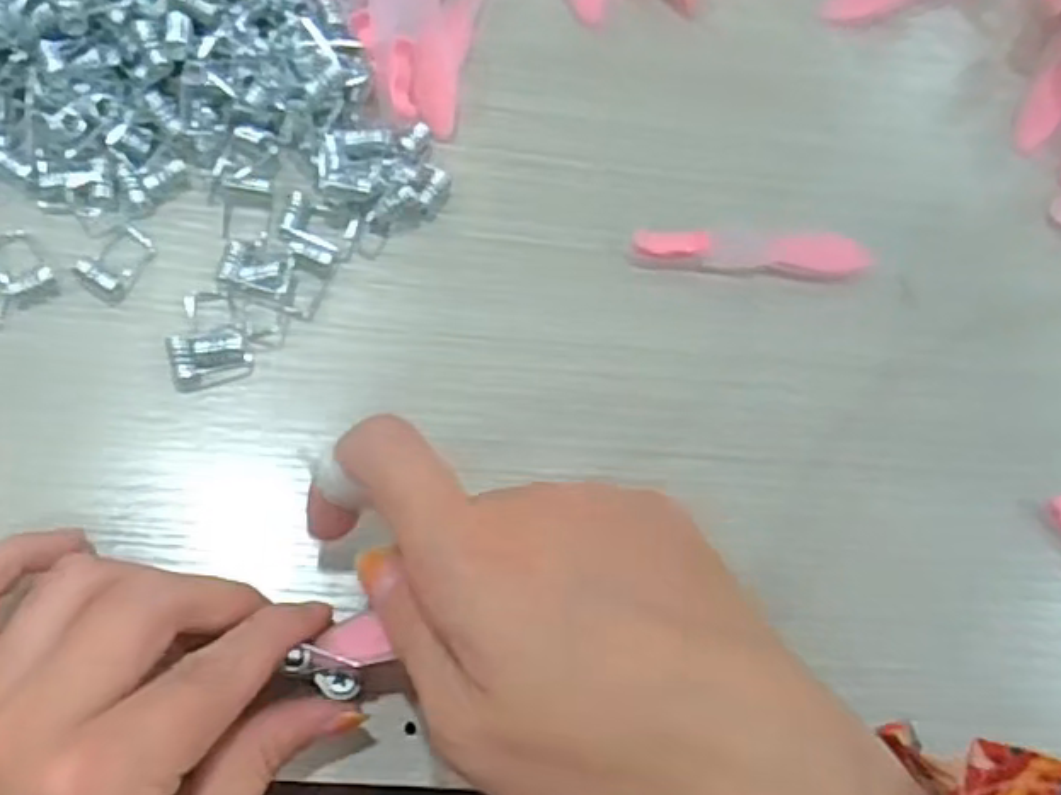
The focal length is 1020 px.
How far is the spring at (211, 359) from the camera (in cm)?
29.9
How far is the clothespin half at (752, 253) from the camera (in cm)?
32.1
